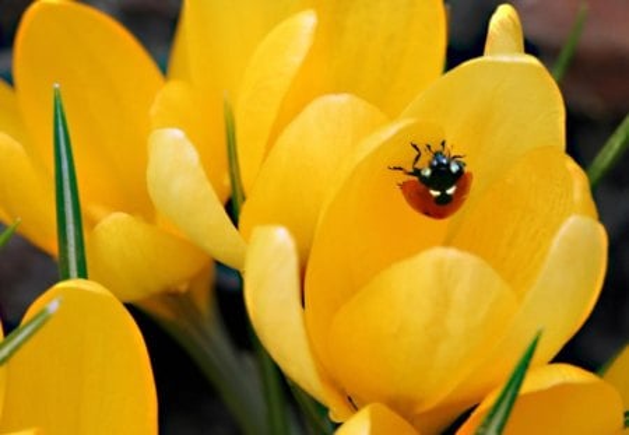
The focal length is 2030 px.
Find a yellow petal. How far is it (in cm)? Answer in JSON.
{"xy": [366, 227], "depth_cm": 16.9}
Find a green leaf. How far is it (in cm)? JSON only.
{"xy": [67, 200], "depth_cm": 17.4}
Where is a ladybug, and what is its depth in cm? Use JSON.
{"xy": [436, 182], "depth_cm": 16.4}
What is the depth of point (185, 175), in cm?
16.7
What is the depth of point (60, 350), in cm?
16.5
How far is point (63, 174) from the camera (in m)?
0.174
